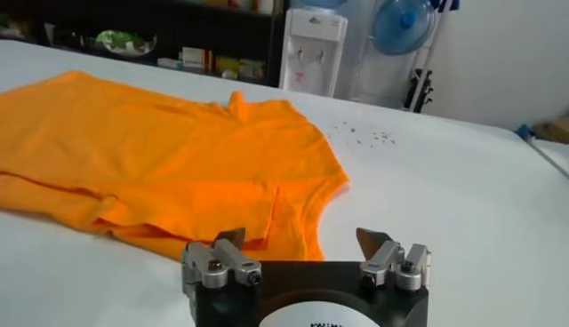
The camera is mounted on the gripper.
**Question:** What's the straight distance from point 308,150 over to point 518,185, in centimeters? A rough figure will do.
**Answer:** Approx. 31 cm

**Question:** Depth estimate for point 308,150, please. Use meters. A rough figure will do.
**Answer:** Approx. 0.43 m

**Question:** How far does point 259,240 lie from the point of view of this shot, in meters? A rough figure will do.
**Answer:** Approx. 0.27 m

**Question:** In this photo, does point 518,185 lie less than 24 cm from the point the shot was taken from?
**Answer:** No

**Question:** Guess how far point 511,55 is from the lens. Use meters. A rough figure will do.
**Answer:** Approx. 1.62 m

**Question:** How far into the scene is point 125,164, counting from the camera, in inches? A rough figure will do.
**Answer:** Approx. 14 in

